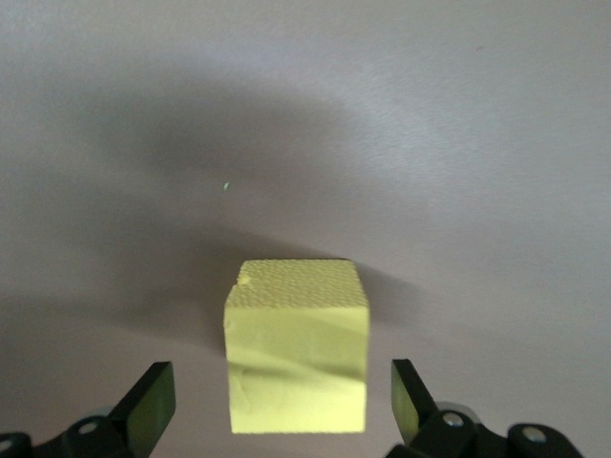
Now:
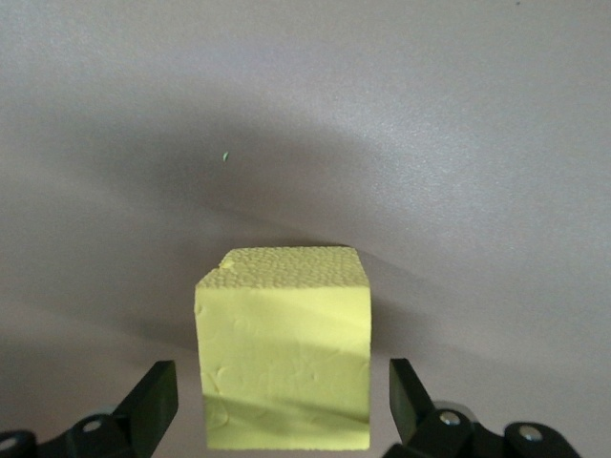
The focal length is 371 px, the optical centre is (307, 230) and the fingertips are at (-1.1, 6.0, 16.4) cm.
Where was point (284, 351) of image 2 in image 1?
[298, 358]
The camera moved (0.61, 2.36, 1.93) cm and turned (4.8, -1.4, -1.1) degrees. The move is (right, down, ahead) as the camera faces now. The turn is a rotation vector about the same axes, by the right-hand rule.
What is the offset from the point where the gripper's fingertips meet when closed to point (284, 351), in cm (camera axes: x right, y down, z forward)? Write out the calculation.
Same point in image 1: (298, 358)
Lens distortion: small
Corrected for the turn = (298, 358) rotated by (-4.8, 1.4, 1.1) degrees = (304, 394)
Parallax in y = 394 - 351 = 43 px
Pixels from centre = 394 - 230 = 164 px
Depth = (focal length × move down - pixels from centre × move ahead) / parallax = (371 × 2.36 - 164 × 1.93) / 43 = (875.56 - 316.52) / 43 = 559.04 / 43 = 13.0 cm
Right of the camera = (x - centre x) × depth / focal length = (284 - 307) × 13.0 / 371 = -0.8 cm
Down from the camera = (y - centre y) × depth / focal length = (351 - 230) × 13.0 / 371 = 4.2 cm
Offset = (right, down, depth) - fingertips = (-0.8, 4.2, 13.0) - (-1.1, 6.0, 16.4) = (0.3, -1.8, -3.4) cm
Between the fingers? no
